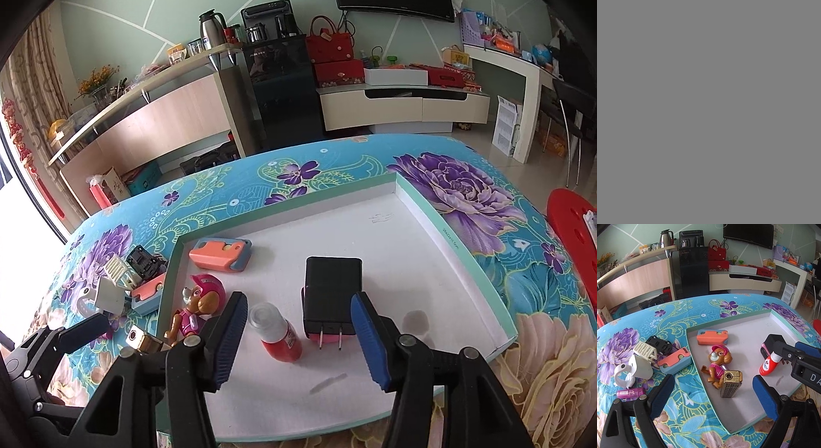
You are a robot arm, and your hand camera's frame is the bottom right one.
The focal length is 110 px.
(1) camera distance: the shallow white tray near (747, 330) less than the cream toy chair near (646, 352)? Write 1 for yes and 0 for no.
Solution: 0
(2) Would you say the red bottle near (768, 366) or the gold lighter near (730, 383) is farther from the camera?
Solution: red bottle
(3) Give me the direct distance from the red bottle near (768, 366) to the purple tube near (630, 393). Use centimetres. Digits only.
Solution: 27.0
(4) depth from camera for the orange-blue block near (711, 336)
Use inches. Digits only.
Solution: 9.1
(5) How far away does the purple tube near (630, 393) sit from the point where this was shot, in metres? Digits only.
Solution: 0.145
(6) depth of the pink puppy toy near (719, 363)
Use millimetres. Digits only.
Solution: 179
